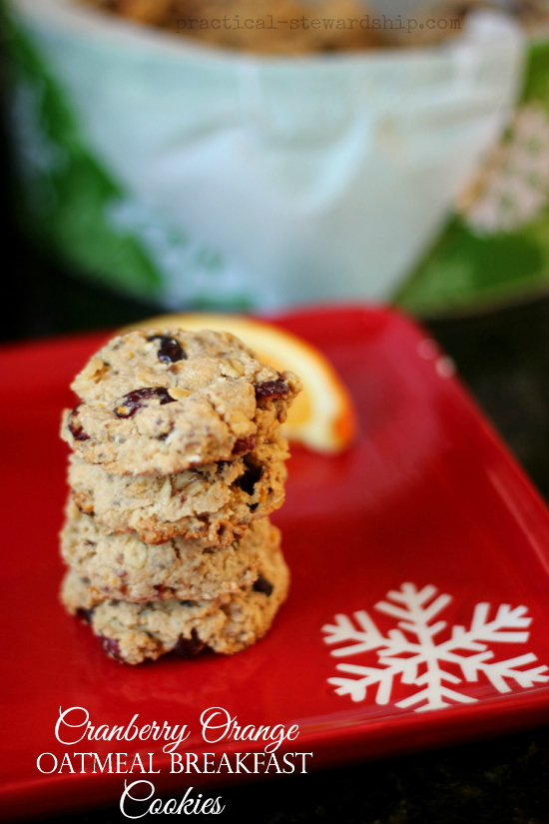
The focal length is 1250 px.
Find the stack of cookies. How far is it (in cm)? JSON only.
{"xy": [176, 494], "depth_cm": 25.5}
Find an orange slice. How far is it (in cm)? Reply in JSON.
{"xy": [292, 355], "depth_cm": 35.5}
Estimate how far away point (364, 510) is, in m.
0.321
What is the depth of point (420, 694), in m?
0.258
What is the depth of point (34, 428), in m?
0.340
